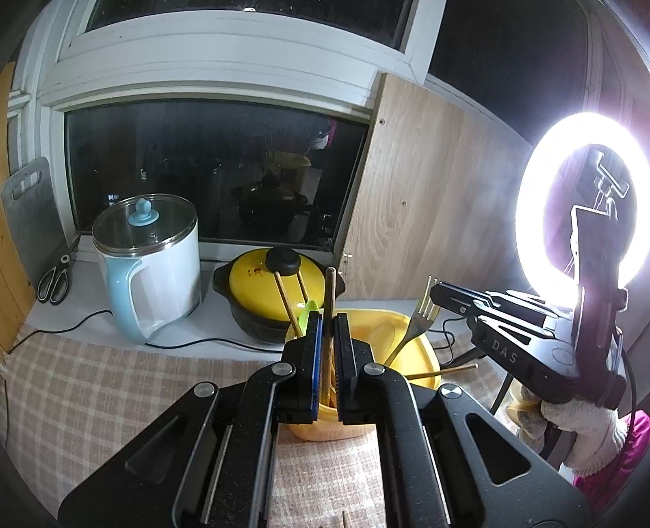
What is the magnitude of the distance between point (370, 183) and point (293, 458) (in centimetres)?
39.7

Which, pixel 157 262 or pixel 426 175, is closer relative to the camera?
pixel 157 262

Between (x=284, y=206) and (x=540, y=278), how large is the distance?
0.450 metres

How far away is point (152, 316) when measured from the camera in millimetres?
279

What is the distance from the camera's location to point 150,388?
229mm

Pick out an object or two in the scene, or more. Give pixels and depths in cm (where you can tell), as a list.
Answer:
- yellow plastic tub (423, 353): 23.5 cm
- metal fork (414, 325): 21.5 cm
- checked tablecloth (81, 386)
- long wooden chopstick (329, 293)

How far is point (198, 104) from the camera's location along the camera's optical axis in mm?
322

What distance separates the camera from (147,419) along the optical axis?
19.5 centimetres

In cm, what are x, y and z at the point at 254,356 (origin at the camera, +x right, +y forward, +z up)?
(-10.2, 32.7, -14.2)

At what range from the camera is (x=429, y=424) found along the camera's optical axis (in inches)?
2.47

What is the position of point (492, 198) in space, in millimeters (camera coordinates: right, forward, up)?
(370, 458, 130)

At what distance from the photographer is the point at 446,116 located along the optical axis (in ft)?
1.137

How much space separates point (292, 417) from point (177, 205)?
361 millimetres

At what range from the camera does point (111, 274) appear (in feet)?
0.673

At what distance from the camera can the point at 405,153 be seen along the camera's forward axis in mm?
366

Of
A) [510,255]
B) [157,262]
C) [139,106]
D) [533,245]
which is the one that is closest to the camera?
[533,245]

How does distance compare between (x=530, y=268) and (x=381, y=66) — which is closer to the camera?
(x=530, y=268)

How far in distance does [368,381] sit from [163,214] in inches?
13.69
